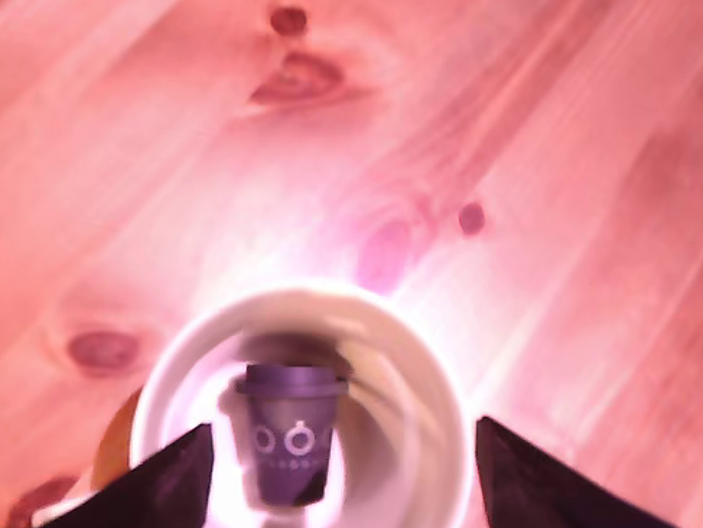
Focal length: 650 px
From the lens, pixel (59, 183) is about 9.3 inches away.
Between pixel (368, 310) and pixel (233, 48), the greater distance from the camera belongs to pixel (233, 48).
From the viewpoint of this photo, pixel (251, 509) is 8.6 inches away.
Along the camera's viewing axis, pixel (182, 23) is 10.3 inches out.
Pixel (456, 98) is at a depth of 11.1 inches.
Seen from the camera, pixel (116, 511) lies at a depth of 3.5 inches.
The vector from pixel (182, 23) to pixel (59, 183) has a length of 3.2 inches.
